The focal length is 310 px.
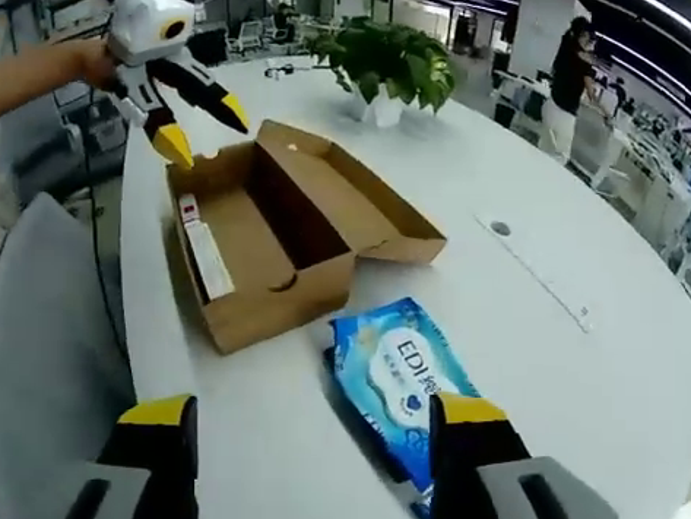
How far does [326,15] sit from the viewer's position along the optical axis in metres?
4.91

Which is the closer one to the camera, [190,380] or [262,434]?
[262,434]

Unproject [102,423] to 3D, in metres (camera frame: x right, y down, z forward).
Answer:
(-0.236, 0.165, 0.202)

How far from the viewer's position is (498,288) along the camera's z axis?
402 millimetres

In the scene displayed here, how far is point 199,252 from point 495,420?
1.032 ft

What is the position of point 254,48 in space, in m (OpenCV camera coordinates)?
(-1.427, -3.586, 4.165)

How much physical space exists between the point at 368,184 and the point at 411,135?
0.35 m

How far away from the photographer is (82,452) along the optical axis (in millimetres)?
150

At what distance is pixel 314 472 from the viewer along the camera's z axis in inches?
8.96

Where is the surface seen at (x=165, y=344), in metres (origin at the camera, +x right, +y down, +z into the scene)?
(-0.200, 0.096, 0.294)

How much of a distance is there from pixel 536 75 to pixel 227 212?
4.88m

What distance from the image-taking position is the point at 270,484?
0.21m

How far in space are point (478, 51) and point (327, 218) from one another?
6185mm

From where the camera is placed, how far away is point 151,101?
8.24 inches

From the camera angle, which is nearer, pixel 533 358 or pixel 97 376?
pixel 97 376

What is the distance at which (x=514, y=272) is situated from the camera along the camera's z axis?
16.86 inches

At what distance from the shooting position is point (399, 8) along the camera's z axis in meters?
4.68

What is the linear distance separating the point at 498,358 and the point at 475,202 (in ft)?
1.06

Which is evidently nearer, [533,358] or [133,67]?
[133,67]

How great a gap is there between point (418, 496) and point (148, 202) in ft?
1.93

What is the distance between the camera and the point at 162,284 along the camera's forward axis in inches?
13.76

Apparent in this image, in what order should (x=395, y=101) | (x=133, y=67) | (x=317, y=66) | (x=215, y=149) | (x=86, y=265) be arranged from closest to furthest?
(x=133, y=67)
(x=86, y=265)
(x=215, y=149)
(x=395, y=101)
(x=317, y=66)

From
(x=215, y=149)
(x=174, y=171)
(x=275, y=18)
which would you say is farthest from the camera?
(x=275, y=18)
